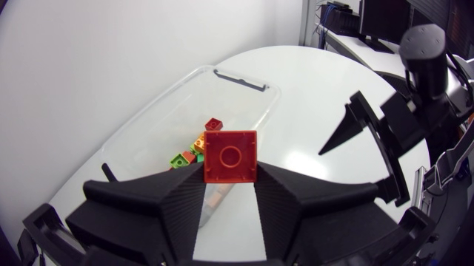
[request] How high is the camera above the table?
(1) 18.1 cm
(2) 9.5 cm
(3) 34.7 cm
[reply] 3
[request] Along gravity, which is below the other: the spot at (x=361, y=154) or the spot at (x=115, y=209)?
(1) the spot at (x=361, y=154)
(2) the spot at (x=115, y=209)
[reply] 1
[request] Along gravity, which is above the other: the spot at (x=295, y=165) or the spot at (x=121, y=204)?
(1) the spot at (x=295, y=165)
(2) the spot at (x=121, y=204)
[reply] 2
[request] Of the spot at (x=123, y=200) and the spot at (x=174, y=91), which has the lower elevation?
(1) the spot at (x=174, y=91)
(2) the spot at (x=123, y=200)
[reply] 1
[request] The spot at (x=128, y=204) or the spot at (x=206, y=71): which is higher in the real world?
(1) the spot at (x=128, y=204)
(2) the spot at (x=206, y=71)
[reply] 1
